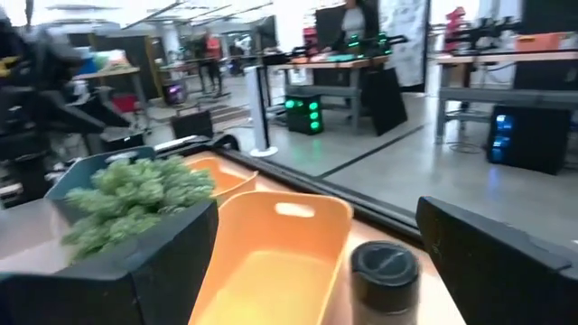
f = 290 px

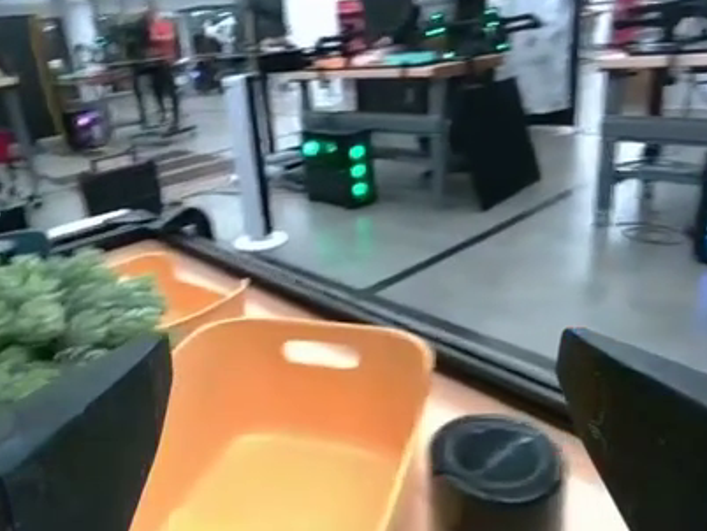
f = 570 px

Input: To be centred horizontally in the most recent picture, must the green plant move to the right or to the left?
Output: Right.
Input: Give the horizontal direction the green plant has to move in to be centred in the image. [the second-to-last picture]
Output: Right.
